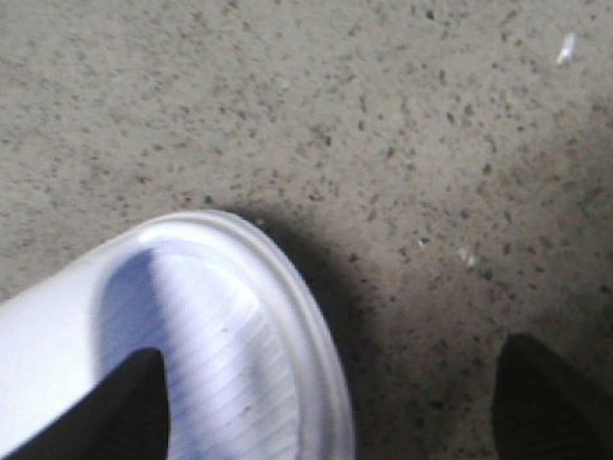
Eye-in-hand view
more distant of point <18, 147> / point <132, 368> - point <18, 147>
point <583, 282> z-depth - 13 cm
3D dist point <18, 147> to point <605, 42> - 22 cm
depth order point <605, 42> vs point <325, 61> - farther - point <325, 61>
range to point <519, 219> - 14 cm
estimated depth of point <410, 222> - 16 cm
